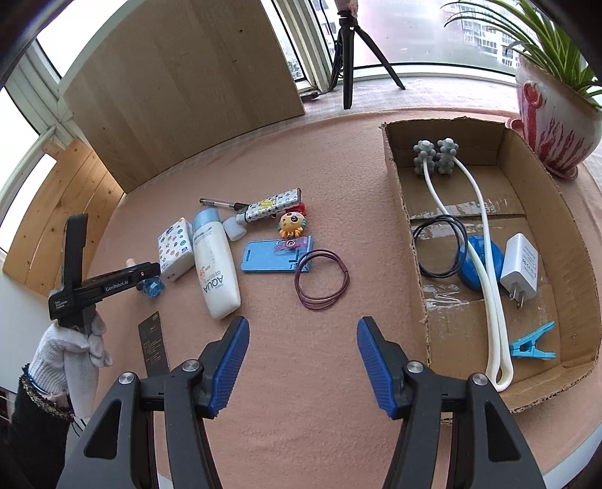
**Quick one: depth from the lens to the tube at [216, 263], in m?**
It's 0.229 metres away.

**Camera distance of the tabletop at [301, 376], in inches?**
7.0 inches from the camera.

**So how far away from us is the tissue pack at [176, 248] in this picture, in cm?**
About 26.0 centimetres from the camera.

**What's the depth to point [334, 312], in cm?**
About 19.5 centimetres.

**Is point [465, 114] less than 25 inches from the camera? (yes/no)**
yes

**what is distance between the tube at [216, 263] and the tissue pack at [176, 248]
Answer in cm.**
Approximately 7.8 centimetres.

